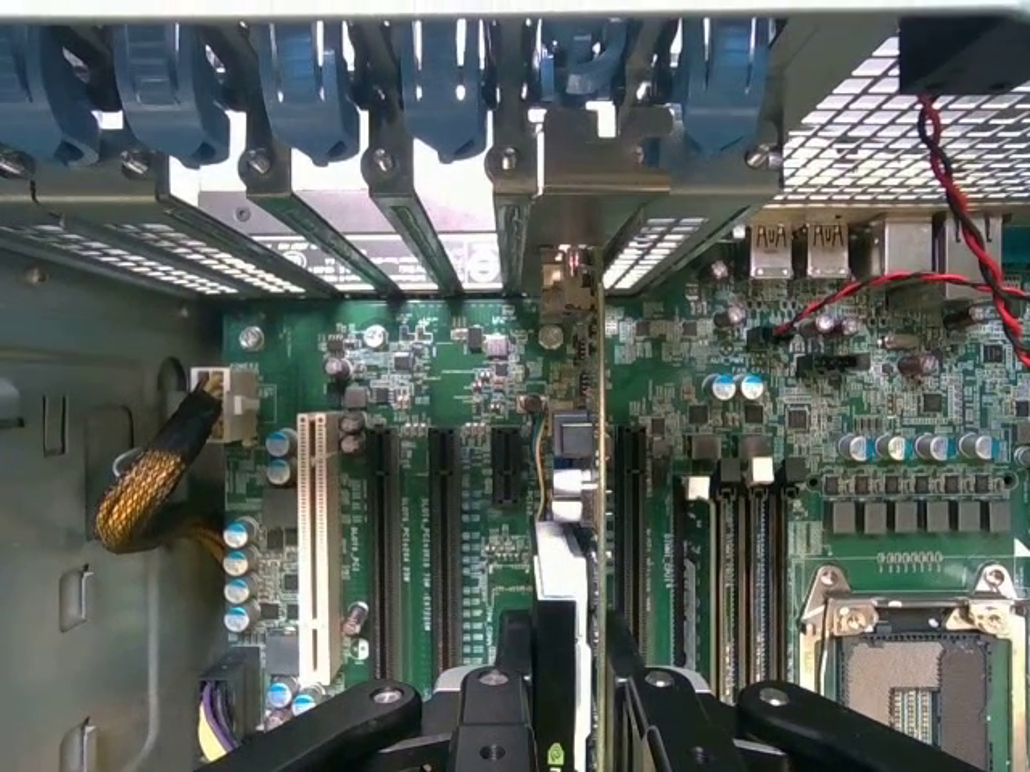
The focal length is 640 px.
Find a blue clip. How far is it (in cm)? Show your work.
Position in the image: (306, 82)
Edges: (267, 100), (349, 84)
Span in pixels = √((349 - 267)² + (100 - 84)²) = 84 px
Actual span ≈ 1.2 cm
Depth = focal length · actual span / span in pixels = 640 · 1.2 / 84 = 9.1 cm
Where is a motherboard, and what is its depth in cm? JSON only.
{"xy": [419, 346], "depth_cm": 21.3}
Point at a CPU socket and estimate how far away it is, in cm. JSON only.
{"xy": [910, 676], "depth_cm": 21.0}
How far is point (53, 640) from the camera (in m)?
0.145
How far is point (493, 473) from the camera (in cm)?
20.9
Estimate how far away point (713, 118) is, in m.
0.092
